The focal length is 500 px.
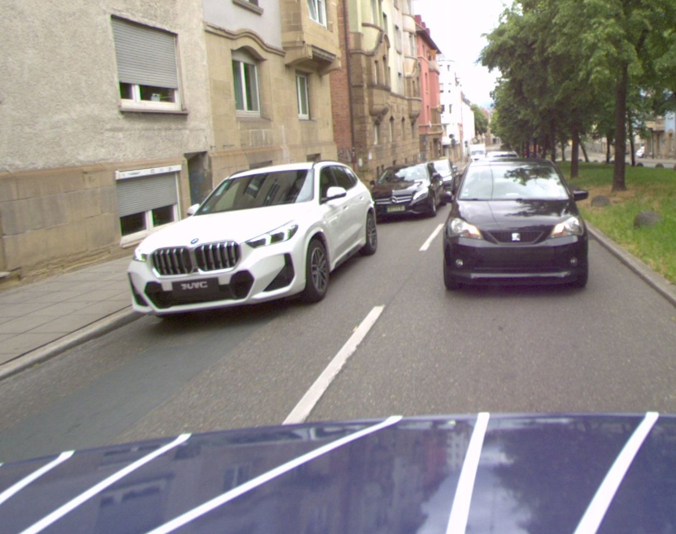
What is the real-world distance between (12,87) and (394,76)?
26.5 metres

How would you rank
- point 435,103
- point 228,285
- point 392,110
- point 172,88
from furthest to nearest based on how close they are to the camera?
point 435,103 > point 392,110 > point 172,88 > point 228,285

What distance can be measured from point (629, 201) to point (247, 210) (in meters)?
8.70

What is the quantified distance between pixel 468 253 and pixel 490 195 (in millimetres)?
2162

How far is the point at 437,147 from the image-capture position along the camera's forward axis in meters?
52.3

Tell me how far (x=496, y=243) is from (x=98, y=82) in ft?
25.6

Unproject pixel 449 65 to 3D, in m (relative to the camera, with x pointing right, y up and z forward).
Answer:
(16.04, 29.34, 69.37)

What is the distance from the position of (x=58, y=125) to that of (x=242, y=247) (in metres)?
5.21

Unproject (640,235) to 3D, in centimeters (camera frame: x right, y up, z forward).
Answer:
(477, 37, 709)

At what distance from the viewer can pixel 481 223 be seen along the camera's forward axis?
5174 mm

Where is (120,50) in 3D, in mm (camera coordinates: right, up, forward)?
(-3853, 4025, 10113)

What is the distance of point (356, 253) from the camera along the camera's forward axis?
7785mm

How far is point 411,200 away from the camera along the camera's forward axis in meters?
12.1

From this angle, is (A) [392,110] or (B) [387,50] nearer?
(B) [387,50]

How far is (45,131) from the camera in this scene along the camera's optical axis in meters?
8.78

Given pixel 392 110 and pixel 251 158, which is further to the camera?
pixel 392 110

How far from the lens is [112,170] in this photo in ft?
32.9

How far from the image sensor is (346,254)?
7342 millimetres

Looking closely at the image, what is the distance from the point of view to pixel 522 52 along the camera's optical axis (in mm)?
16506

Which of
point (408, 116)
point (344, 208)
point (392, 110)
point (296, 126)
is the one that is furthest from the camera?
point (408, 116)

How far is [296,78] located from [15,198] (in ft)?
36.1

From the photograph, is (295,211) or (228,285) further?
(295,211)

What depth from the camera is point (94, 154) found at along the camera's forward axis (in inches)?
380
